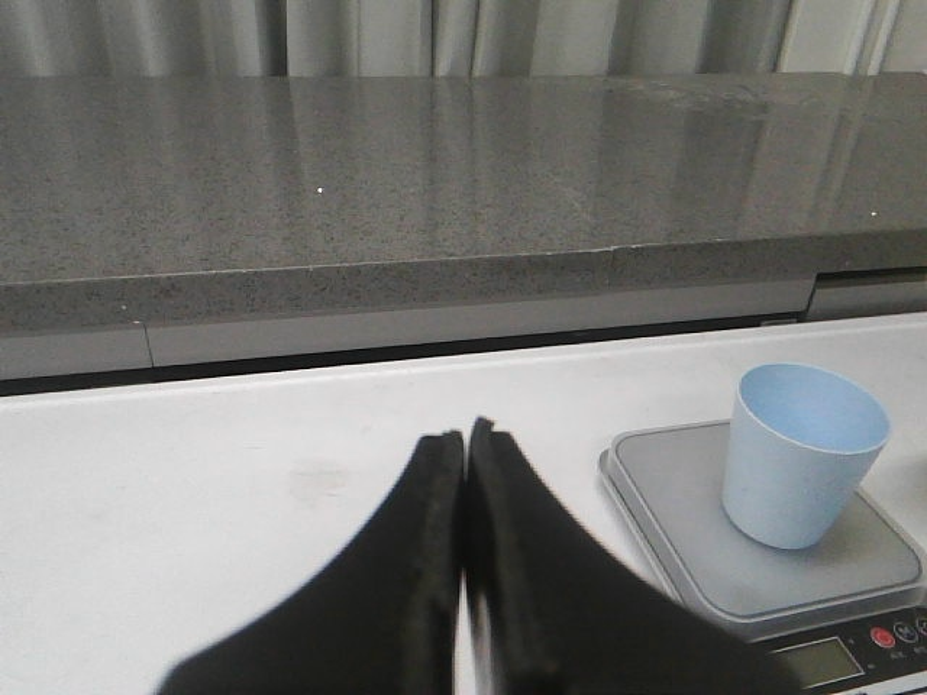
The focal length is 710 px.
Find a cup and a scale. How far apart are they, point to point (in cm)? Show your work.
Cup: pixel (797, 481), depth: about 36.0 cm
Scale: pixel (837, 607), depth: about 36.9 cm
Gap in the image plane: about 7.2 cm
Depth gap = 36.9 - 36.0 = 0.9 cm
Total distance = sqrt(gap in the image plane^2 + depth gap^2) = sqrt(7.2^2 + 0.9^2) = 7.3 cm
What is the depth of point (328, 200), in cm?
64.3
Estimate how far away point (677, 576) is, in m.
0.389
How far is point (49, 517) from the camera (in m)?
0.443
